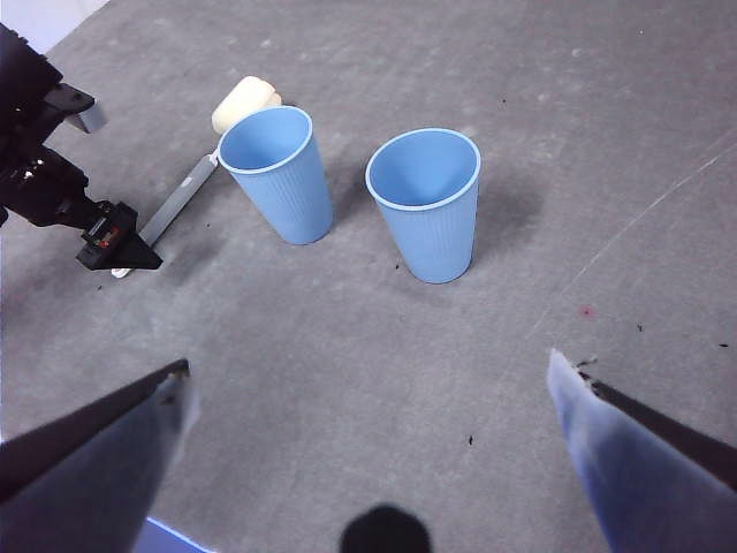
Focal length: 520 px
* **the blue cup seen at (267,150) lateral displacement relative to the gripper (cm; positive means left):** 9.7
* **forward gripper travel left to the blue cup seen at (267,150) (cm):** 35.5
